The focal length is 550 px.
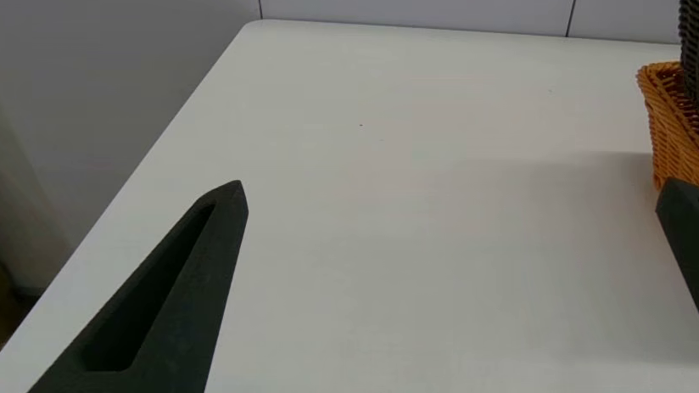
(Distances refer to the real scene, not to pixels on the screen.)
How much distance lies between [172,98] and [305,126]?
0.396 m

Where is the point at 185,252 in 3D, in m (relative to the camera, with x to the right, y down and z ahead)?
(-0.029, 0.010, 0.101)

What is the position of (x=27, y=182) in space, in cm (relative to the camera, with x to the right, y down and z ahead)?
(-58.9, -2.5, 109.4)

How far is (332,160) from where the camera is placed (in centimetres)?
48.7

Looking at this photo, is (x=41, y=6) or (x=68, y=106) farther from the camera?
(x=68, y=106)

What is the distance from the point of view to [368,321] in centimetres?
34.4

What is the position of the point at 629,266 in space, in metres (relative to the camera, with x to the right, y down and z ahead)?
(0.205, 0.051, 0.375)

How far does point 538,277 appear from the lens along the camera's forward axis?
1.210ft

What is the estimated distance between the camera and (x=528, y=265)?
378 mm

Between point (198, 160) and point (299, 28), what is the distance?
0.301 m

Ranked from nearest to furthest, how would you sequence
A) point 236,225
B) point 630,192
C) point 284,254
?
point 236,225
point 284,254
point 630,192

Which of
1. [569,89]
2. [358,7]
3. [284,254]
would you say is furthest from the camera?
[358,7]

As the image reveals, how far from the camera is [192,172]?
0.473m

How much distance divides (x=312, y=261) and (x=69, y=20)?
606 mm

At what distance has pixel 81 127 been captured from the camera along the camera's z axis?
910mm

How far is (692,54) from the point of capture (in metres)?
0.357

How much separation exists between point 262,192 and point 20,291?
1098 millimetres

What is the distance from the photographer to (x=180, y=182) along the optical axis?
0.462 m

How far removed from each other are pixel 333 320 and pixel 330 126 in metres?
0.232

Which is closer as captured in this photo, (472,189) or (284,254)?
(284,254)

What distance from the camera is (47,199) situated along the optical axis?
3.646ft

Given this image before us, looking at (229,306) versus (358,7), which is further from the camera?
(358,7)

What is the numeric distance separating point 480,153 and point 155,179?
10.93 inches
